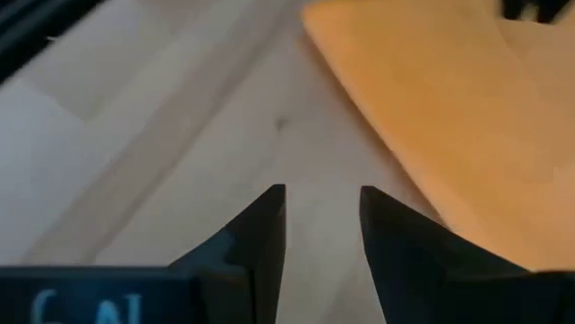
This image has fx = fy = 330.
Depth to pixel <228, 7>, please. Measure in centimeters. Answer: 19.7 cm or so.
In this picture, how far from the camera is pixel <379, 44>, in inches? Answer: 7.6 in.
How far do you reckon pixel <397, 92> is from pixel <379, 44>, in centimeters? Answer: Roughly 3.3 cm.
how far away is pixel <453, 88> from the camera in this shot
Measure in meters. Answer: Somewhere near 0.189 m.
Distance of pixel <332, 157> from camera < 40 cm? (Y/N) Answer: Y.
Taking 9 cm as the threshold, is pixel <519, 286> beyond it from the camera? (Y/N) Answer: N.
